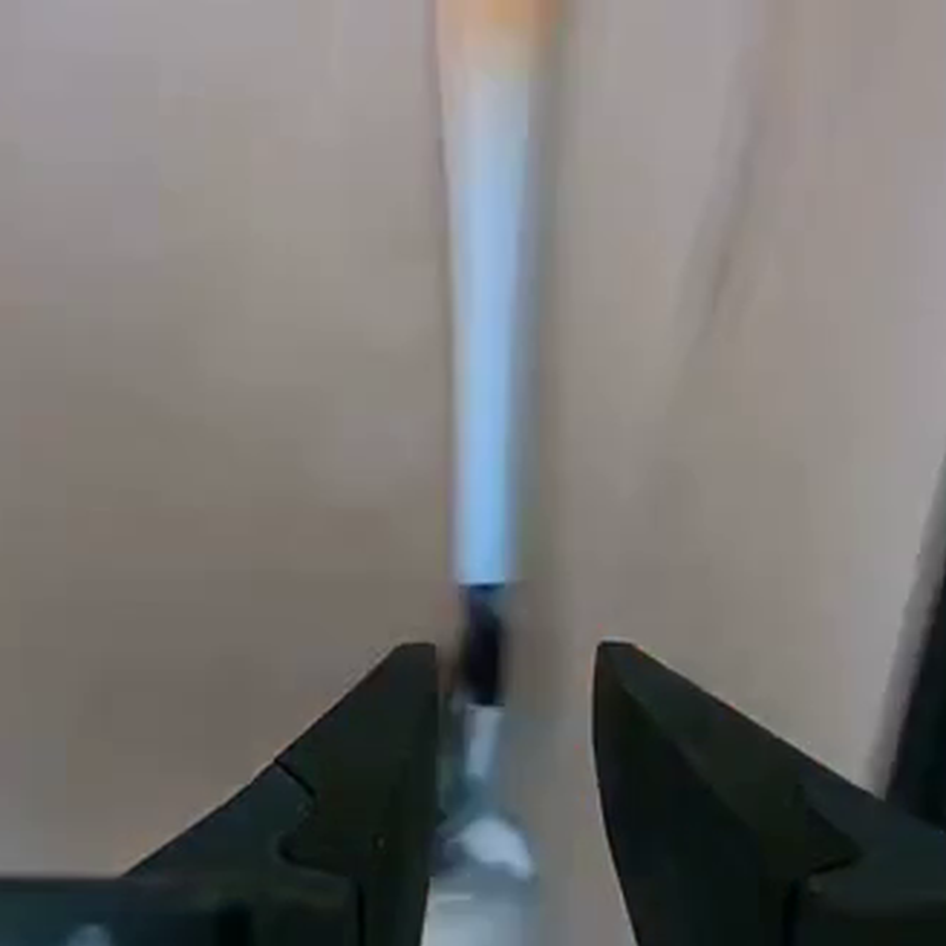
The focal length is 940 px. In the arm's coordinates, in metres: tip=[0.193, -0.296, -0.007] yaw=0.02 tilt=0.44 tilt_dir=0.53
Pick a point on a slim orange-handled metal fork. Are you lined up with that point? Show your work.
Slim orange-handled metal fork: at (485, 434)
Going straight down, the gripper lands at: (489, 665)
Error right in the image ≈ 0.000 m
Error up in the image ≈ 0.030 m
Image right, in the arm's axes = (cos(yaw), sin(yaw)) = (cos(0.02), sin(0.02)) = (1.000, 0.020)
Image up, in the arm's axes = (-sin(yaw), cos(yaw)) = (-0.020, 1.000)
Move = error right × image right + error up × image up = 0.000 × (1.000, 0.020) + 0.030 × (-0.020, 1.000) = (-0.001, 0.030) m
New position = tip + move = (0.193, -0.296) + (-0.001, 0.030) = (0.192, -0.266) m
Length of the move = √((-0.001)² + 0.030²) = 0.030 m
Lined up (within 0.02 m)? 0.030 ≥ 0.02, so no
